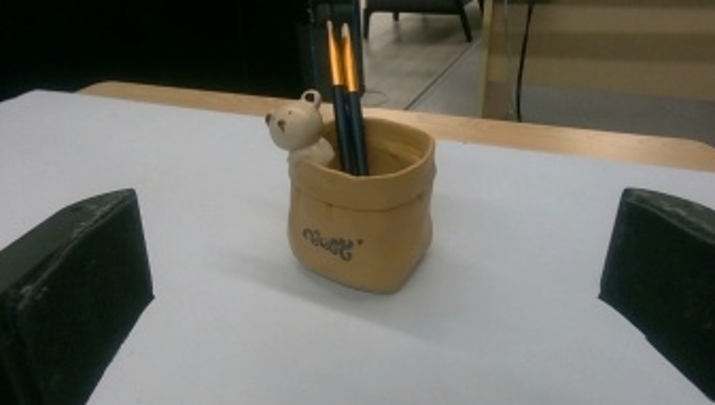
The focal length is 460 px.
Weighing point (378, 208) against point (455, 11) for camera distance, the nearer is point (378, 208).
Point (278, 81) is at a depth of 161 cm.
From the lens, point (268, 295) is about 26 cm away.
The depth of point (113, 403) is 21 cm.
The segment joining point (378, 208) and point (455, 11) has a length of 337 cm.
